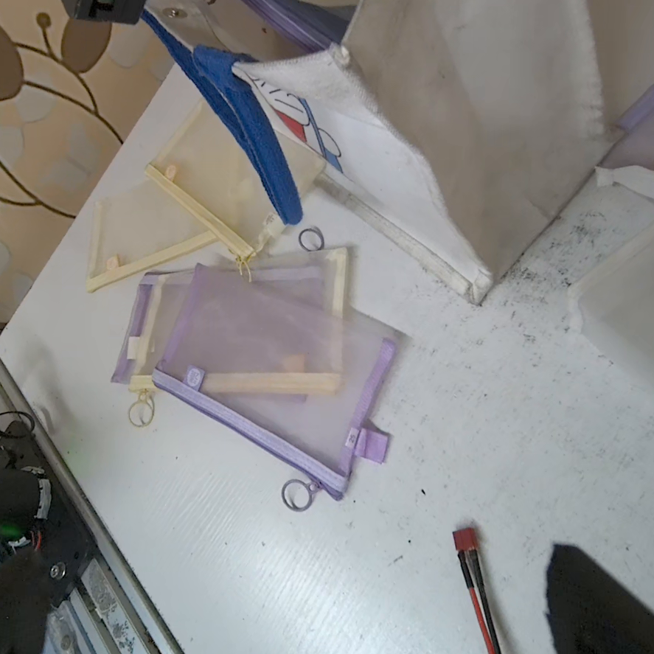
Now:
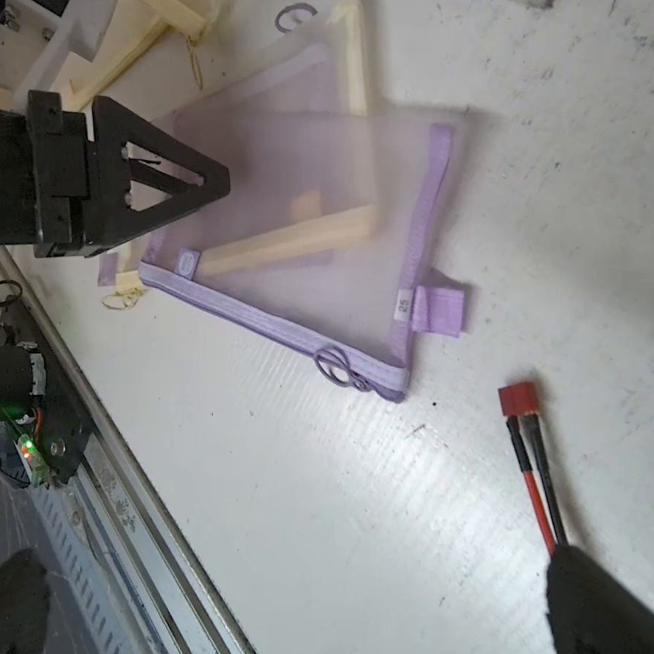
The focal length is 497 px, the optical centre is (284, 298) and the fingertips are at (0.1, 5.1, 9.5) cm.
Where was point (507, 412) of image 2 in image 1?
[459, 547]
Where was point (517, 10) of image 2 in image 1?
[463, 302]
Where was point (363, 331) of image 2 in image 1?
[322, 449]
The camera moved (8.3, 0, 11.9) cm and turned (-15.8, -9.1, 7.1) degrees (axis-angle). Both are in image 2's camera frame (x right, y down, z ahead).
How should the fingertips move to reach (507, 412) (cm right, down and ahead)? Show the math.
Match in image 1: (459, 547)
Lens distortion: small
Corrected for the turn = (459, 547) rotated by (15.8, 9.1, -7.1) degrees = (555, 377)
Disparity in x = 555 - 507 = 48 px
Pixels from centre = 555 - 284 = 271 px
Depth = (focal length · move right - pixels from centre · move ahead) / disparity = (497 · 8.3 - 271 · 11.9) / 48 = (4125.1 - 3224.9) / 48 = 900.2 / 48 = 18.8 cm
Right of the camera ≈ 8.4 cm
Down from the camera ≈ 4.1 cm
Offset = (right, down, depth) - fingertips = (8.4, 4.1, 18.8) - (0.1, 5.1, 9.5) = (8.3, -1.0, 9.3) cm
Between the fingers? no
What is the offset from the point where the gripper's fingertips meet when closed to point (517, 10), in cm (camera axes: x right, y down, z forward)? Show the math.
Match in image 1: (463, 302)
Lens distortion: small, but non-square pixels can throw off triangulation
Estimated depth ≈ 20.8 cm
Right of the camera ≈ 9.7 cm
Down from the camera ≈ -11.2 cm
Offset = (right, down, depth) - fingertips = (9.7, -11.2, 20.8) - (0.1, 5.1, 9.5) = (9.6, -16.3, 11.3) cm
Between the fingers? no
